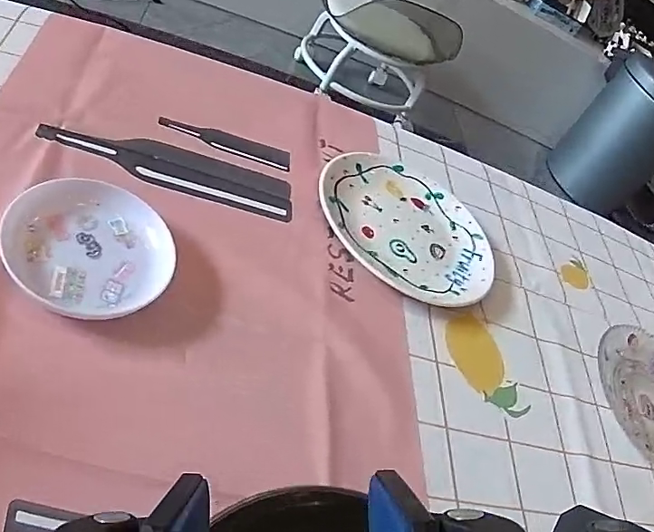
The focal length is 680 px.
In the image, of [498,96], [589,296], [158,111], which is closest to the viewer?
[158,111]

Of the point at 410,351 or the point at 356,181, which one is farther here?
the point at 356,181

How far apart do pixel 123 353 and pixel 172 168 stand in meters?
0.147

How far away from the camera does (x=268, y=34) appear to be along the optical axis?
4.770 ft

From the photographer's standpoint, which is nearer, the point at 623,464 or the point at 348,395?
the point at 348,395

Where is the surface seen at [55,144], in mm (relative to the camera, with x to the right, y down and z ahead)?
(-165, -77, 387)

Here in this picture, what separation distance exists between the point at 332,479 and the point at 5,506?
0.513ft

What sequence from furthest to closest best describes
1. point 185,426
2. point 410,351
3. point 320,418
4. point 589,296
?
point 589,296, point 410,351, point 320,418, point 185,426

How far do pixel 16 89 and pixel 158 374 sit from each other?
229 millimetres

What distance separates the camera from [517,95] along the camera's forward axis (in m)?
1.620

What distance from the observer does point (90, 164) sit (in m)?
0.388

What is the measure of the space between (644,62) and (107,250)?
1.482 meters

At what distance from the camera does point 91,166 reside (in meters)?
0.388

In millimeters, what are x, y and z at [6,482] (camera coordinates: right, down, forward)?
(-132, 87, 246)

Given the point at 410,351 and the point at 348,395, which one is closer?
the point at 348,395

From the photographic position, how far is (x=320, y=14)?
4.808ft

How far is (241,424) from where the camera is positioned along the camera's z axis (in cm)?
31.9

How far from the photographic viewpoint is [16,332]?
294 mm

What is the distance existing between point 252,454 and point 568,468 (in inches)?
8.52

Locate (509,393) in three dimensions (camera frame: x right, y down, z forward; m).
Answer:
(0.119, 0.081, 0.423)

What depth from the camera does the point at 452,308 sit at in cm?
45.1

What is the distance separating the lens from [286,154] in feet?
1.584

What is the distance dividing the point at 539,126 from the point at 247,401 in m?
1.542
